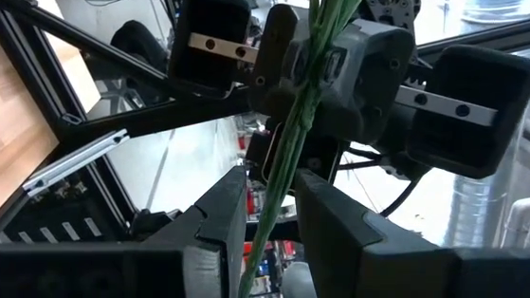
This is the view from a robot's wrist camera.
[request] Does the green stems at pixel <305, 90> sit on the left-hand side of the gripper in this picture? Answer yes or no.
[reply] No.
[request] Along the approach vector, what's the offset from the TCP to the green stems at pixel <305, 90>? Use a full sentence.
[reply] Only counting the approach direction, the green stems at pixel <305, 90> is forward of the fingertip plane by 10 mm.
